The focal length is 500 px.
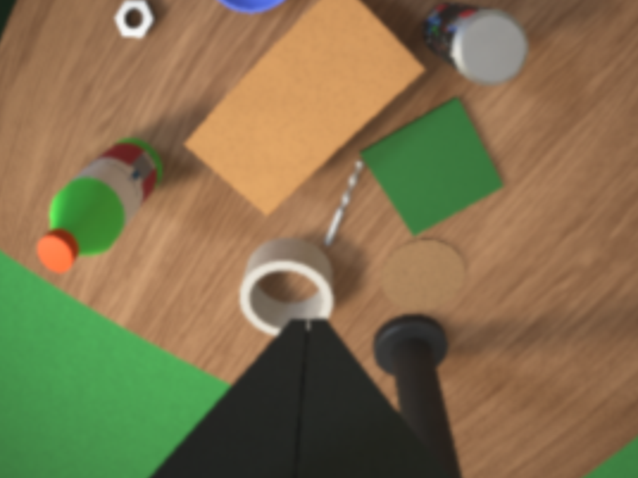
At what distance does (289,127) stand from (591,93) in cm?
30.4

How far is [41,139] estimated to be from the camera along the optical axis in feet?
1.55

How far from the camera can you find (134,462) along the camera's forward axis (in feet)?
6.75

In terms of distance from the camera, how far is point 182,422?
188.8cm

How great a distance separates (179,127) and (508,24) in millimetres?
314

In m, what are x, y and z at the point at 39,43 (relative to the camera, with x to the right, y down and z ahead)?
(-0.285, -0.193, 0.422)

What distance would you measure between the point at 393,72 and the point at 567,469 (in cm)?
75.7

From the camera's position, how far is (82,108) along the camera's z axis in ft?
1.50

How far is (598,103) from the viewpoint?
1.430 ft

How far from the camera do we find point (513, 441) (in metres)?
0.69

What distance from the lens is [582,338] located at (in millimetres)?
585

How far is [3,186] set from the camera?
49.8 cm

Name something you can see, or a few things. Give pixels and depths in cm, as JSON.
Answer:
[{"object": "tile", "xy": [432, 167], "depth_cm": 47.0}, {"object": "can", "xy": [477, 41], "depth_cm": 29.4}, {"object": "box", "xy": [303, 98], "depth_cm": 37.3}, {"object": "bottle", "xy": [98, 203], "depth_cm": 36.6}]

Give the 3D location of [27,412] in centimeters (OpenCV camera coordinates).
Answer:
(-135.6, 78.3, 193.5)

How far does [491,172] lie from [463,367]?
0.27 meters
